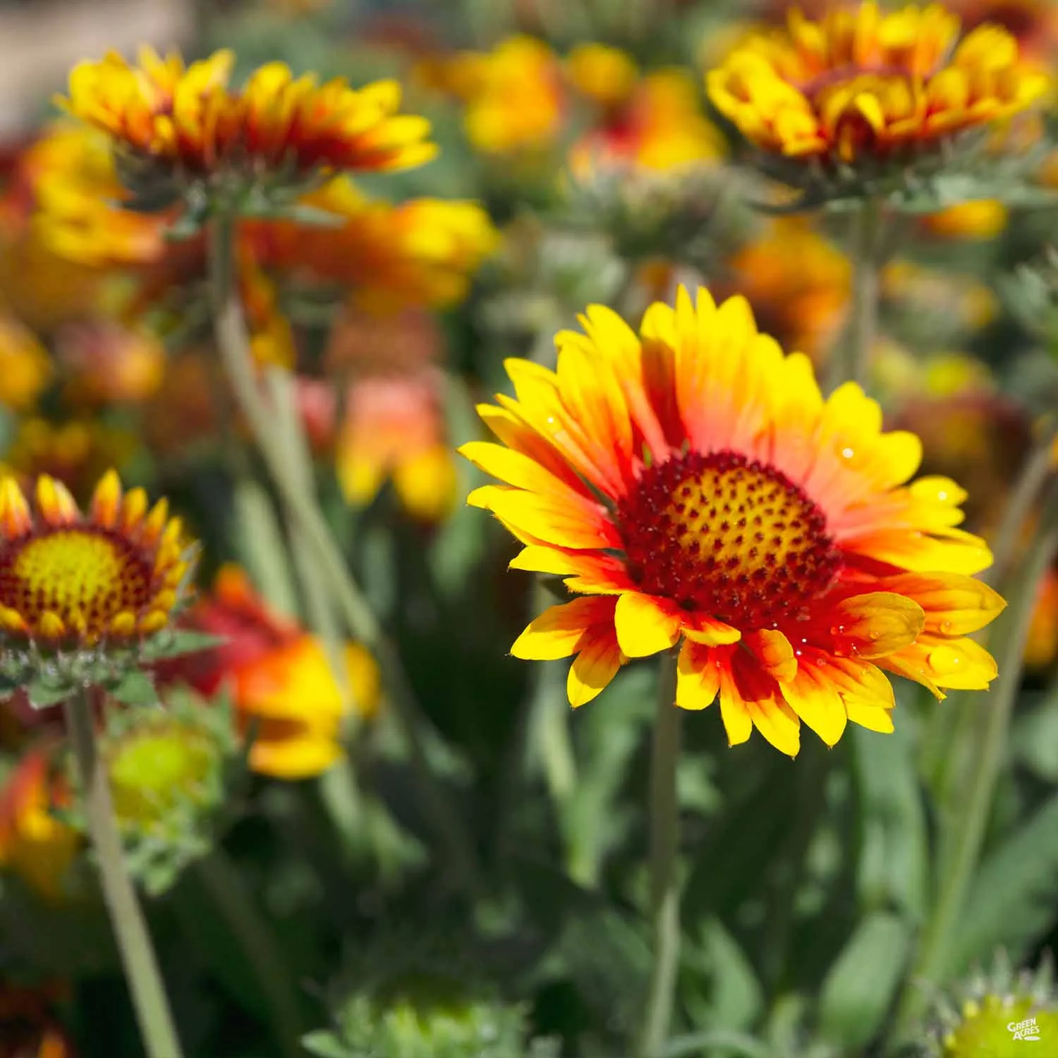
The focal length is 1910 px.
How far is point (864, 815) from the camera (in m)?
0.331
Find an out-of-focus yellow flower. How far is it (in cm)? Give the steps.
Pixel: (245, 118)
Endpoints: (61, 99), (435, 146)
Size in pixels = √((435 − 61)² + (146 − 99)²) = 377 px
Actual size ≈ 6.0 cm
Distance from the camera = focal length × actual size ÷ size in pixels = 1910 × 6.0 ÷ 377 = 30.4 cm
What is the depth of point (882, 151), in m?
0.303
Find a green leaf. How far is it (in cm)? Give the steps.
Pixel: (891, 822)
Endpoints: (880, 736), (912, 920)
Size in pixels = √((912 − 880)² + (920 − 736)²) = 187 px
Actual size ≈ 3.2 cm
Distance from the camera = focal length × actual size ÷ size in pixels = 1910 × 3.2 ÷ 187 = 32.7 cm
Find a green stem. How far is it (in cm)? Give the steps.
Pixel: (326, 543)
Endpoints: (215, 220), (469, 882)
Size in pixels = √((469 − 215)² + (882 − 220)²) = 709 px
Actual size ≈ 12.1 cm
Distance from the camera = focal length × actual size ÷ size in pixels = 1910 × 12.1 ÷ 709 = 32.6 cm
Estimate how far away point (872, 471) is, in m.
0.292
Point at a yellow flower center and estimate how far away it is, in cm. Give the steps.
Pixel: (727, 539)
Endpoints: (621, 503), (833, 575)
Size in pixels = √((833 − 621)² + (575 − 503)²) = 224 px
Actual size ≈ 3.2 cm
Distance from the camera = focal length × actual size ÷ size in pixels = 1910 × 3.2 ÷ 224 = 27.3 cm
